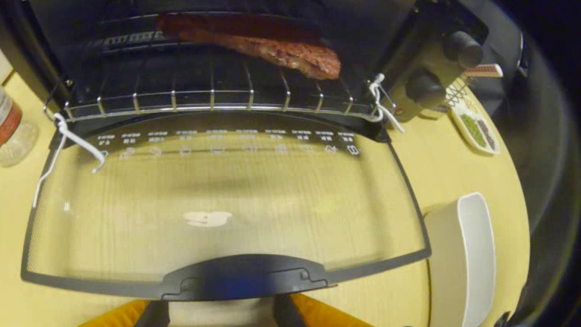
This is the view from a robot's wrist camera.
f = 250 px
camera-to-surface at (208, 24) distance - 14.1 cm
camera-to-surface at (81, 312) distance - 8.3 cm
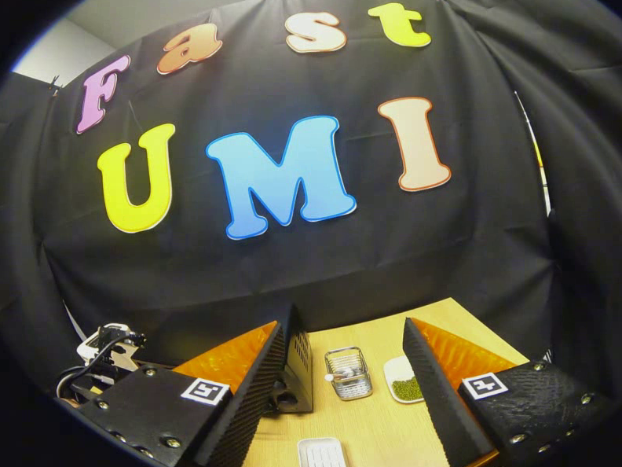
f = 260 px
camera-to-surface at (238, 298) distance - 64.4 cm
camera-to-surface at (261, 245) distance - 62.8 cm
